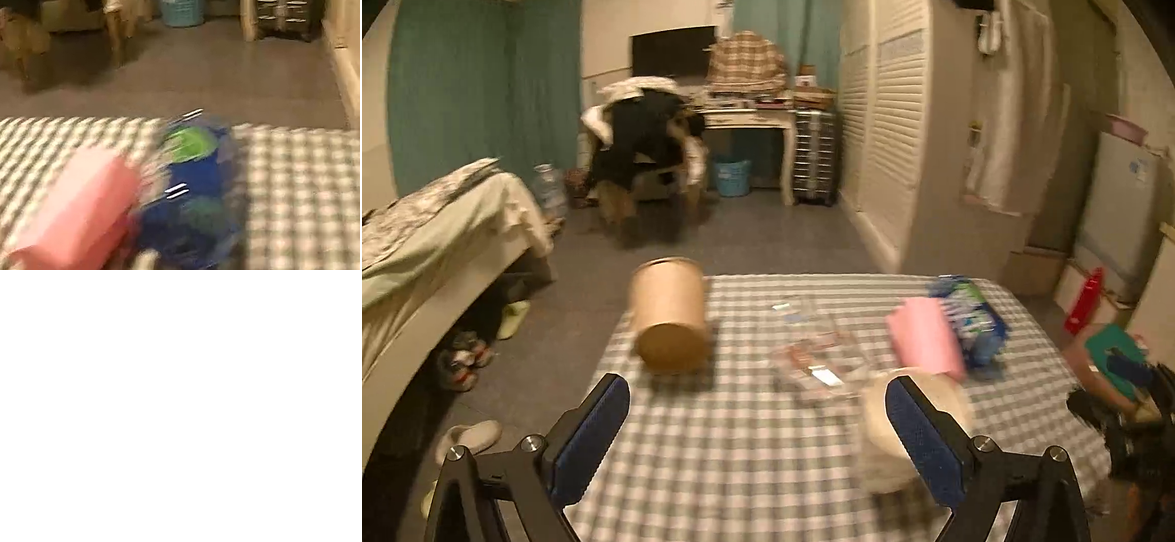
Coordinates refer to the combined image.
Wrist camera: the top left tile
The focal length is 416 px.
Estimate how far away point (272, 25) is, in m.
2.103
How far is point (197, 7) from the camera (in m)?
2.286
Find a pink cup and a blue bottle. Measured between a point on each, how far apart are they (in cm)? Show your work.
Pink cup: pixel (79, 232), depth ≈ 23.9 cm
Blue bottle: pixel (197, 205), depth ≈ 24.1 cm
Offset in the image plane ≈ 7.3 cm
Depth offset = 24.1 - 23.9 = 0.2 cm
Straight-line distance = sqrt(offset in the image plane^2 + depth offset^2) = sqrt(7.3^2 + 0.2^2) = 7.3 cm
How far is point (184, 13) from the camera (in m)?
2.280
